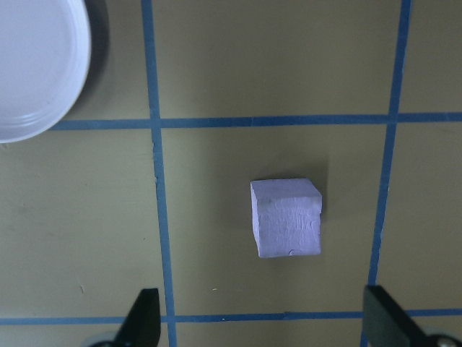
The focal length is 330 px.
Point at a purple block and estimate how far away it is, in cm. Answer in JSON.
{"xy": [286, 205], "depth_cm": 30.1}
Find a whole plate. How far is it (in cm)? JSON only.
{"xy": [45, 39], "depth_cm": 31.2}
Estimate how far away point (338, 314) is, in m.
0.41
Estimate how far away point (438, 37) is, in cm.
31.5
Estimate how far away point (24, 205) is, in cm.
36.2
